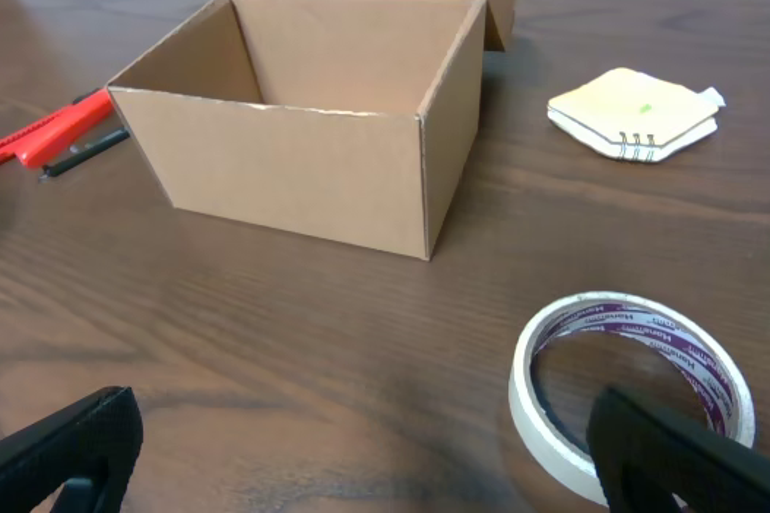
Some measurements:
do i go right to grab the white tape roll? Yes or no?
yes
The distance from the gripper fingertips to the small brown cardboard box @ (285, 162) is what (centimetres)? Use a full sentence.
The separation between the fingertips and the small brown cardboard box measures 18.7cm.
How far should the hand move laterally to line up with the yellow notepad (centimetres)? Use a full sentence.
In the left-right direction, the yellow notepad is displaced from the claw by 18.5cm to the right.
How far ahead of the fingertips is the white tape roll, measured along the gripper's pointing direction (centimetres)? Use a full sentence.
In the gripper's forward direction, the gap from the tips to the white tape roll measures 12.0cm.
If I want the jaws centered on the yellow notepad vertically in the wrist view, how far up or down do I go (centimetres)? Use a full sentence.
The up/down offset of the yellow notepad from the tool axis, in the gripper's own frame, is 2.0cm up.
